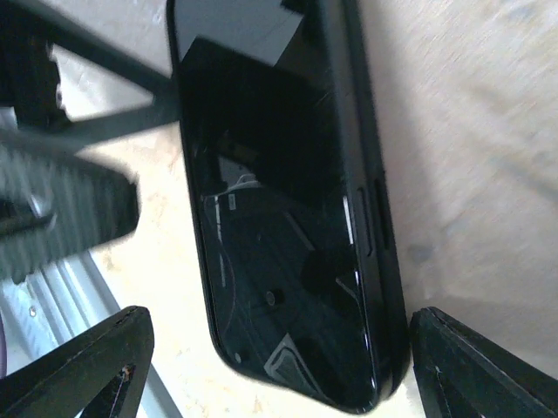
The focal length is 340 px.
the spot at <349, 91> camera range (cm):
9.0
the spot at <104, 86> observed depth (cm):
18.9
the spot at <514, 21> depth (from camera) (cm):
7.7
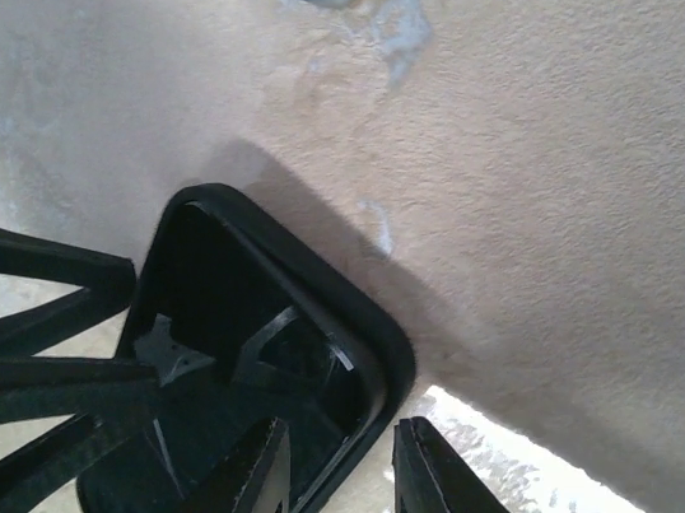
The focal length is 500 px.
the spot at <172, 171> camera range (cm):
14.7
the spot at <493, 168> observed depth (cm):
9.6
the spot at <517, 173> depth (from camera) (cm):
9.4
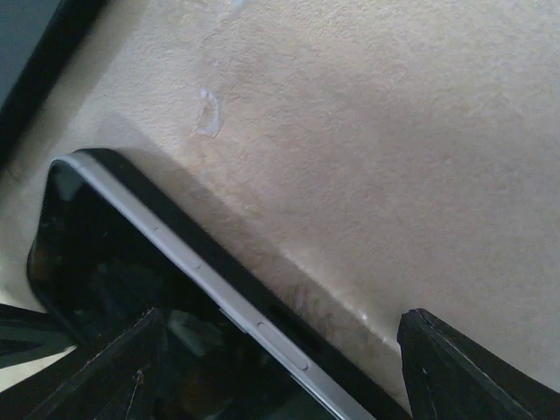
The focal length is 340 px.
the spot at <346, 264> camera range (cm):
10.1
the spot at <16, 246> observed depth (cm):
16.0
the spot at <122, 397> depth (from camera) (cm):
8.1
